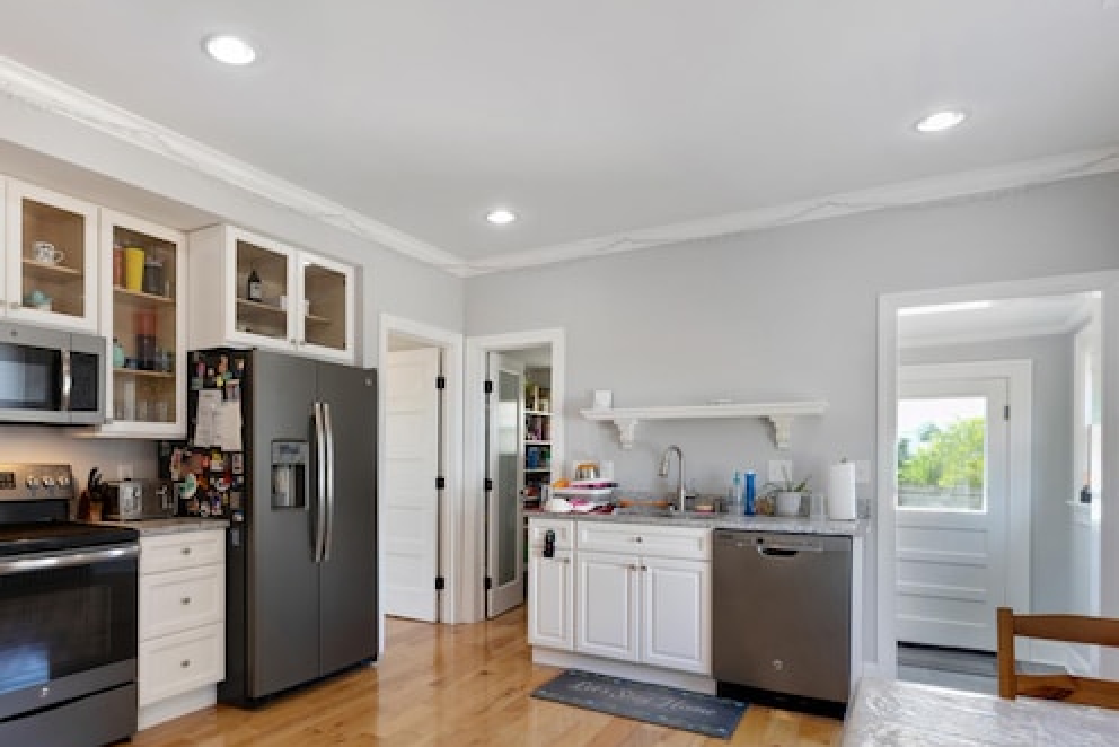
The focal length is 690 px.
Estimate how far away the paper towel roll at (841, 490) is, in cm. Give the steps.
Edge pixels: (843, 459), (842, 520)
True span ~ 30.4 cm
Span in pixels = sqrt((843 - 842)**2 + (520 - 459)**2) = 61 px
Distance from the camera = focal length * true span / span in pixels = 690 * 30.4 / 61 = 343.9 cm
